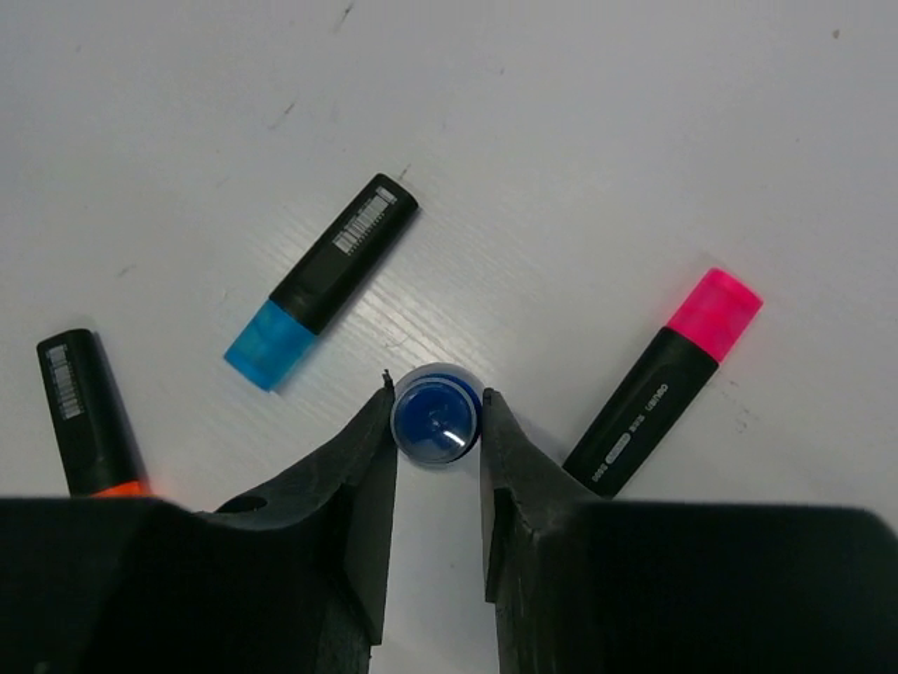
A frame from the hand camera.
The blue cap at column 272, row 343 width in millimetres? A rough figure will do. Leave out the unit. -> 31
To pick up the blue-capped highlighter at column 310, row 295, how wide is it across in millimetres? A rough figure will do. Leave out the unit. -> 25
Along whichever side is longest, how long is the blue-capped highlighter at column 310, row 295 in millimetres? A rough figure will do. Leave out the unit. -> 103
